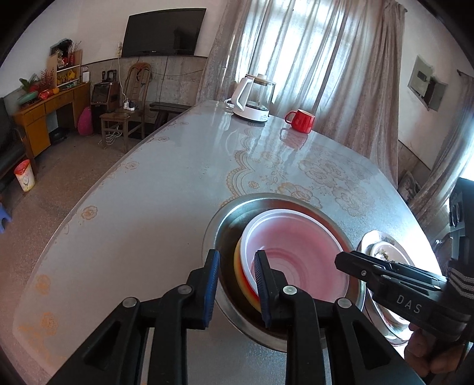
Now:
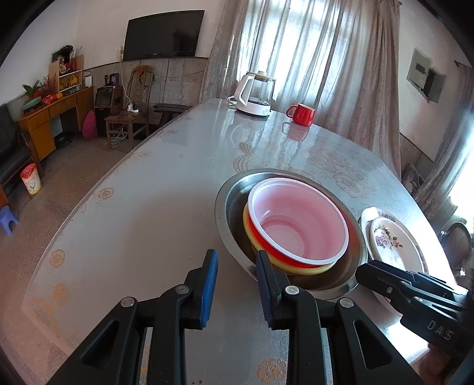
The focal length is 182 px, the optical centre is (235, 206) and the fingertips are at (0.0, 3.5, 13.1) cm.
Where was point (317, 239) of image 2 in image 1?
[314, 273]
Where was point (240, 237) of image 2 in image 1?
[229, 281]
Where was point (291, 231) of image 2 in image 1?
[287, 265]
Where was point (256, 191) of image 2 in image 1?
[250, 226]
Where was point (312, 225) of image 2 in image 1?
[310, 257]
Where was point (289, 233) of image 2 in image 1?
[285, 266]
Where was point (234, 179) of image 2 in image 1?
[229, 206]
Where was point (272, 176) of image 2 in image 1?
[269, 204]
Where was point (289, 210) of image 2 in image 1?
[285, 242]
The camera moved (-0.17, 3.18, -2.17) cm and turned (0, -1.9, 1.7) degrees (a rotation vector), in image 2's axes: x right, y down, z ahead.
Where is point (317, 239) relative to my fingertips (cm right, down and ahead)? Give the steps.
In image 1: (314, 273)
Lens distortion: too large to triangulate
Estimated depth ≈ 19.9 cm
Right of the camera ≈ 9.8 cm
Down from the camera ≈ 3.9 cm
Offset = (right, down, depth) - fingertips = (9.8, 3.9, 19.9) - (0.0, 3.5, 13.1) = (9.8, 0.4, 6.8) cm
Between the fingers? no
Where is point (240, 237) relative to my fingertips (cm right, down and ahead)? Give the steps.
In image 1: (229, 281)
Lens distortion: small
With the camera's turn undone = (229, 281) rotated by (0, 1.9, -1.7) degrees = (237, 281)
Shift in y = 281 - 237 = 44 px
Pixels from centre = 281 - 206 = 75 px
Depth = (focal length * move down - pixels from centre * move ahead) / shift = (182 * 3.18 - 75 * (-2.17)) / 44 = (578.76 - (-162.75)) / 44 = 741.51 / 44 = 16.9 cm
Right of the camera = (x - centre x) * depth / focal length = (240 - 235) * 16.9 / 182 = 0.5 cm
Down from the camera = (y - centre y) * depth / focal length = (237 - 206) * 16.9 / 182 = 2.9 cm
Offset = (right, down, depth) - fingertips = (0.5, 2.9, 16.9) - (0.0, 3.5, 13.1) = (0.5, -0.6, 3.8) cm
Between the fingers? no
